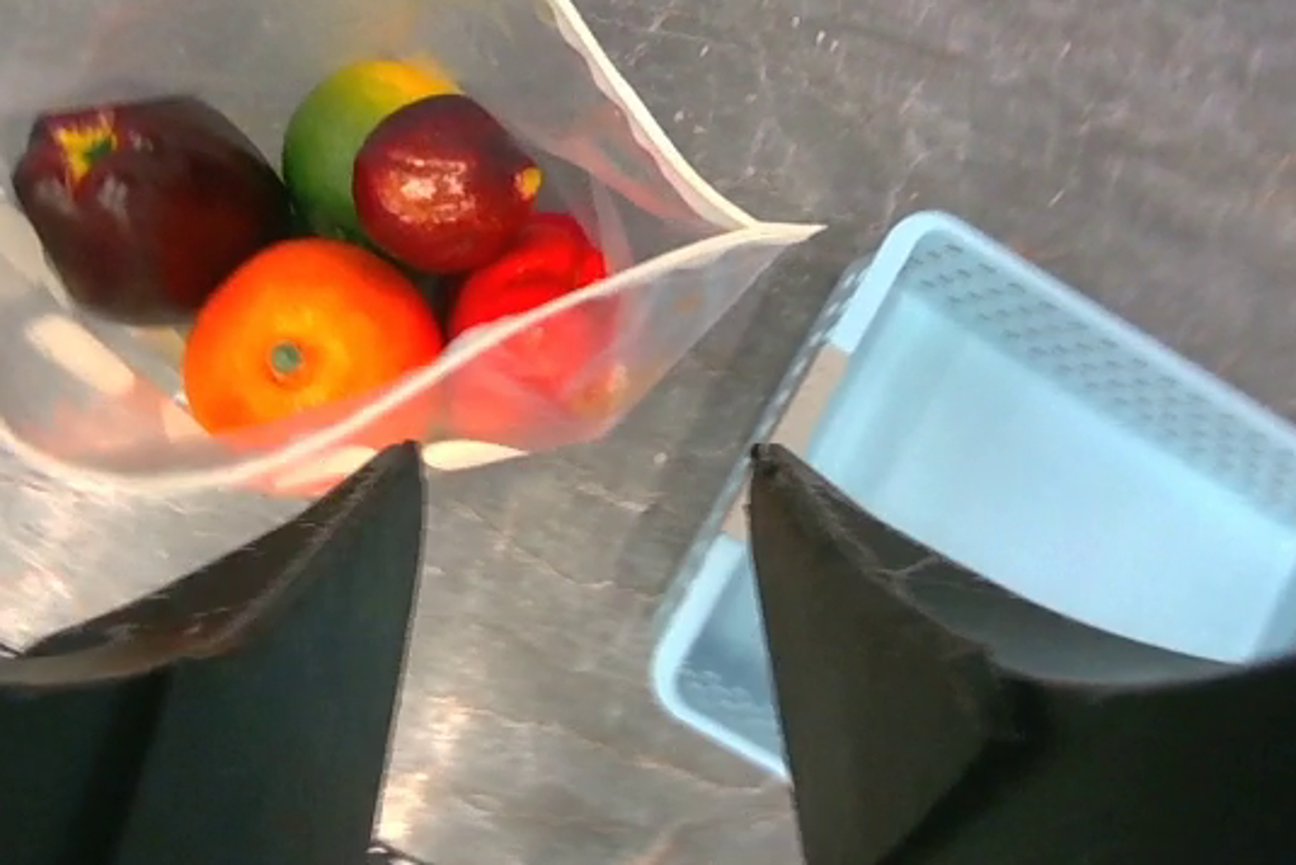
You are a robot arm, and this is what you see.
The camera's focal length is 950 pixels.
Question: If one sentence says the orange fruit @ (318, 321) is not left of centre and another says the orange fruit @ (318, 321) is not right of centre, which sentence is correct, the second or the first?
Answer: the second

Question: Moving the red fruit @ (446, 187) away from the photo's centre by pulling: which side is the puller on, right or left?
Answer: left

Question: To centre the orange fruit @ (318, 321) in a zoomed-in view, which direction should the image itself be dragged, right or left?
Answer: right

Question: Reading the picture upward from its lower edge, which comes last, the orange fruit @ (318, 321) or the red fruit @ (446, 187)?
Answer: the red fruit

